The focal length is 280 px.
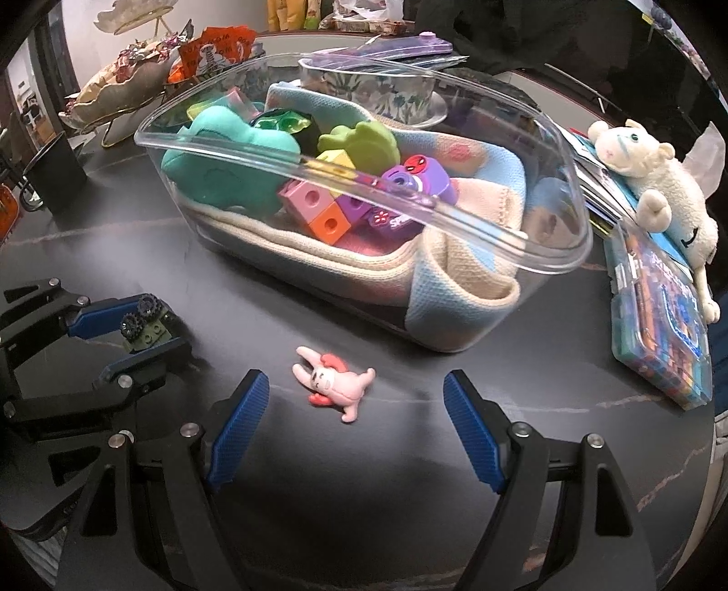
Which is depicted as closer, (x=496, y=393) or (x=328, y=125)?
(x=496, y=393)

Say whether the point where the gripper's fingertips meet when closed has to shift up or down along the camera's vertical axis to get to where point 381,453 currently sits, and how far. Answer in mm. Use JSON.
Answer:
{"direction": "down", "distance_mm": 41}

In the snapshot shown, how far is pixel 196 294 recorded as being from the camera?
0.160 metres

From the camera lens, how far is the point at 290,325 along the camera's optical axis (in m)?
0.153

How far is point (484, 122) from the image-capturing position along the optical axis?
0.169m

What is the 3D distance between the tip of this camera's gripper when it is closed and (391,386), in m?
0.022

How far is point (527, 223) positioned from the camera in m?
0.143

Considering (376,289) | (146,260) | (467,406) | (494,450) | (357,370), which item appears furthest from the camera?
(146,260)

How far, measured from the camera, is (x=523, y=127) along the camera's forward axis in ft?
0.455

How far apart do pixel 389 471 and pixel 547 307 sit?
0.149m

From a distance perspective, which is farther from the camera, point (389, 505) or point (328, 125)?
point (328, 125)

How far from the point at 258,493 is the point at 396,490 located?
0.226ft

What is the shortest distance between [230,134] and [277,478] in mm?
166

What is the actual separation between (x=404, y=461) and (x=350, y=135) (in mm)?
189

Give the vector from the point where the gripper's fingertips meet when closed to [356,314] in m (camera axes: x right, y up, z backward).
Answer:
(-0.001, 0.026, -0.025)

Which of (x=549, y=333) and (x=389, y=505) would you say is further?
(x=549, y=333)

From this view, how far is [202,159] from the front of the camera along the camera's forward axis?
0.372 feet

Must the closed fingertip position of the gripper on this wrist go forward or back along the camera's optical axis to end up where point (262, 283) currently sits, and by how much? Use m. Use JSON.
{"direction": "forward", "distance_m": 0.036}

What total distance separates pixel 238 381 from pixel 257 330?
0.031m

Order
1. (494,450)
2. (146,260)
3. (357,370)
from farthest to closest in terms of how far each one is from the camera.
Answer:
(146,260) > (357,370) > (494,450)

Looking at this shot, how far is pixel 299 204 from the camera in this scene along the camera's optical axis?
0.436ft

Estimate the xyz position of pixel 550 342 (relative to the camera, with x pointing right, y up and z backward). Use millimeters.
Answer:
(129, -31, -151)

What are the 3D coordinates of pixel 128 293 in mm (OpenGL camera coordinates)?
(-170, 1, -158)

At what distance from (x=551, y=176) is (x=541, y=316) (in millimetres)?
93

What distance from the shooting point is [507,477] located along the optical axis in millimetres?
57

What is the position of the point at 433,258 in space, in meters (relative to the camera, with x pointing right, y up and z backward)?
(0.029, 0.014, -0.101)

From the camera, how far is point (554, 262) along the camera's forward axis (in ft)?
0.204
